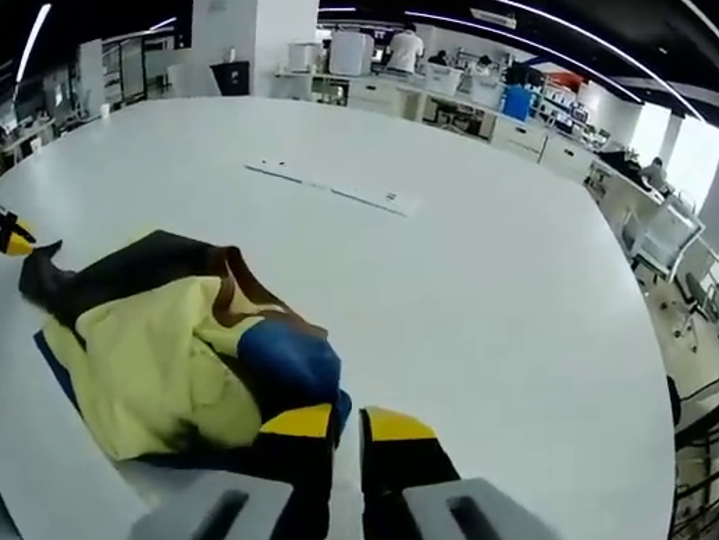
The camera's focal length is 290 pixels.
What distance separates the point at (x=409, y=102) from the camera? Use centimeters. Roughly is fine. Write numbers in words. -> two hundred twenty-six centimetres
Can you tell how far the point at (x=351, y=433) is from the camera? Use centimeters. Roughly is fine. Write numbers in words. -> seventeen centimetres
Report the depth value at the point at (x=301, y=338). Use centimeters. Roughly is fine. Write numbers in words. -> fourteen centimetres
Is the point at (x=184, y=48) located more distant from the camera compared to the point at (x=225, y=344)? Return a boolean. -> true
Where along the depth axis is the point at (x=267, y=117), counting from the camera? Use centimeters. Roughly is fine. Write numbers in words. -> seventy-three centimetres
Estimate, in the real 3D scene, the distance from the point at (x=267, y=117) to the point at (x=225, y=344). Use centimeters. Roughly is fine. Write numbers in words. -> seventy-eight centimetres
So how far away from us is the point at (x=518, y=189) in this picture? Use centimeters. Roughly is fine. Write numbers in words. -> fifty-four centimetres
